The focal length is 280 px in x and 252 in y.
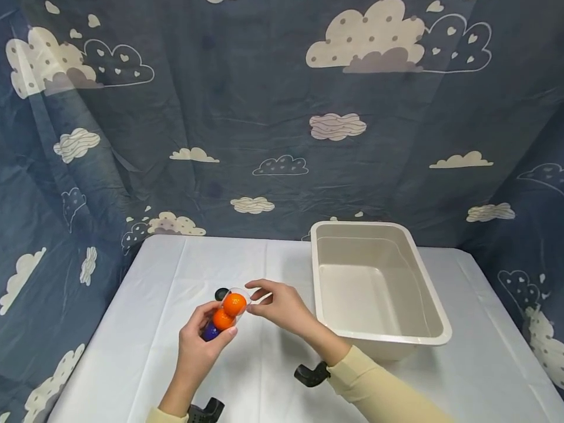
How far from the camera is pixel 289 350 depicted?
2.147 feet

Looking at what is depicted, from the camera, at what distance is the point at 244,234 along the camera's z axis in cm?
91.6

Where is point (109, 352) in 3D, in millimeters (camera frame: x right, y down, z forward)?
(-395, 363, 602)

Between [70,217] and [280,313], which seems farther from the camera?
[70,217]

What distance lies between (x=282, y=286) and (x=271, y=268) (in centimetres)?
29.3

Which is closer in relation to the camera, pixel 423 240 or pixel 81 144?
pixel 81 144

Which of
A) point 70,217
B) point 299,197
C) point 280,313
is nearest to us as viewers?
point 280,313

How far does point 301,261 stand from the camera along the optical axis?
33.45 inches

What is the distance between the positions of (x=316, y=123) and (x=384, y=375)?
1.727ft

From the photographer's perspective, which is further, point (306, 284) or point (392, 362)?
point (306, 284)

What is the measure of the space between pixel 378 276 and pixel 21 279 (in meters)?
0.782

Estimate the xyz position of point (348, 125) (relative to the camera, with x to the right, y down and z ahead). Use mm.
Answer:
(140, -206, 645)

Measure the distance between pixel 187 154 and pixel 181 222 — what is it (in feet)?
0.908

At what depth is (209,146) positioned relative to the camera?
67.8 centimetres

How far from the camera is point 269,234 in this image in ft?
2.964

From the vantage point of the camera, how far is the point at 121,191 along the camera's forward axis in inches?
29.08

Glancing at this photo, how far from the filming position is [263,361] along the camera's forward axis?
2.071ft

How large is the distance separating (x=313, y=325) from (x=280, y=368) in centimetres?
22.2

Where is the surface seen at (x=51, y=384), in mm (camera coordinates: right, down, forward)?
(-450, 379, 497)

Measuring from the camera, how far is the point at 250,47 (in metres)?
0.516

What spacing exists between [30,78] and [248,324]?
73.4 cm

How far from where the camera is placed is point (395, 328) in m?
0.698

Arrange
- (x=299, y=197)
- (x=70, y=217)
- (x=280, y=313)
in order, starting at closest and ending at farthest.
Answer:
(x=280, y=313), (x=70, y=217), (x=299, y=197)
